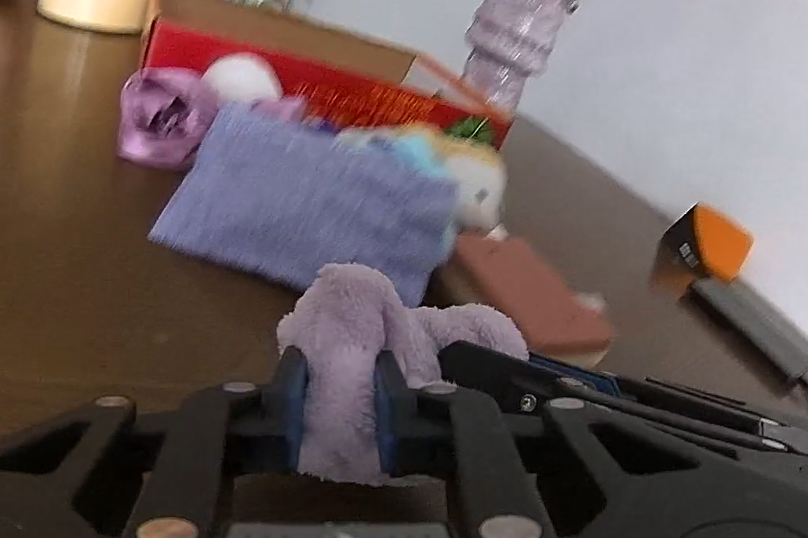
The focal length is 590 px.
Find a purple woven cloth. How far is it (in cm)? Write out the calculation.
Position in the image: (273, 201)
Edge pixels: (189, 173), (445, 253)
Size in pixels = √((445 - 189)² + (253 - 173)²) = 268 px
True size ≈ 13.8 cm
Distance = focal length · true size / size in pixels = 590 · 13.8 / 268 = 30.4 cm
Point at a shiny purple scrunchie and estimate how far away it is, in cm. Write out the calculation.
Position in the image: (169, 109)
Edge pixels: (167, 169), (171, 68)
Size in pixels = √((171 - 167)² + (169 - 68)²) = 101 px
True size ≈ 6.4 cm
Distance = focal length · true size / size in pixels = 590 · 6.4 / 101 = 37.4 cm
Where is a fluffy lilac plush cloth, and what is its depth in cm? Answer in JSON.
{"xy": [351, 314], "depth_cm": 14.7}
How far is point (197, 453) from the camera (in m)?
0.074
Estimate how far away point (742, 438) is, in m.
0.132
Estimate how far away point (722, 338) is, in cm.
45.1
